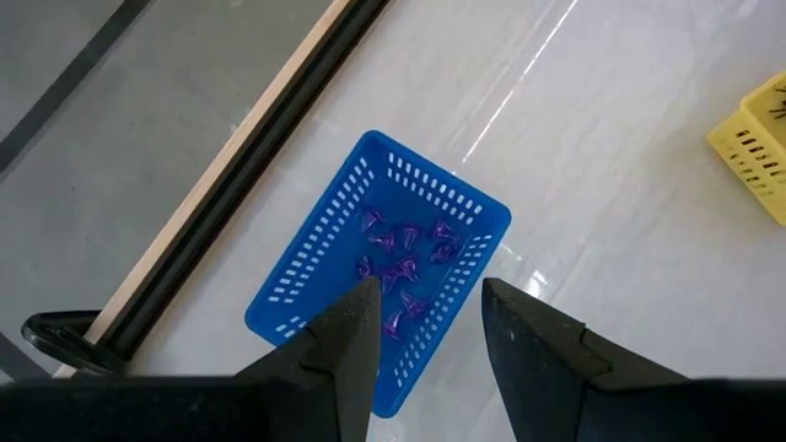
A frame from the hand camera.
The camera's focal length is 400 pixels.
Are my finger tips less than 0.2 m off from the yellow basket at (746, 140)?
no
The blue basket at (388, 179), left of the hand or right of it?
Relative to my fingers, the blue basket at (388, 179) is on my left.
